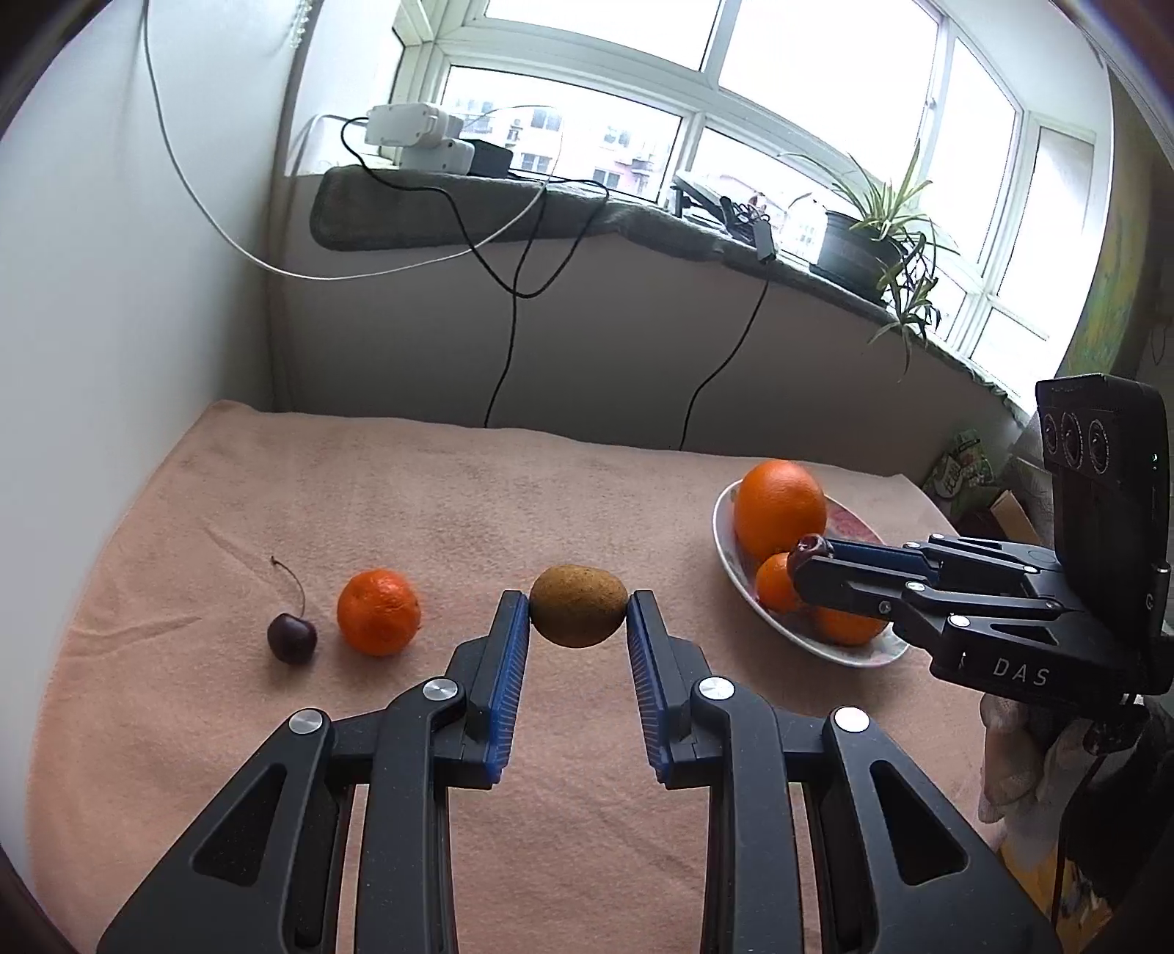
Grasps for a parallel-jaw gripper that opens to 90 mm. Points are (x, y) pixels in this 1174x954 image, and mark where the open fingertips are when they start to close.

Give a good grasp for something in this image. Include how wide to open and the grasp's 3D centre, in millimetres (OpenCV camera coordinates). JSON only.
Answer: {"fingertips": [[319, 633], [442, 614]], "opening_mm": 62, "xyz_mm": [-94, 65, 194]}

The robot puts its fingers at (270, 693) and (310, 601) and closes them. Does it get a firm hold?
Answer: Yes

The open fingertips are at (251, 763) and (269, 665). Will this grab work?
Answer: No

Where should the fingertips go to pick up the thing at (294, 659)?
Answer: [[275, 607], [321, 685]]

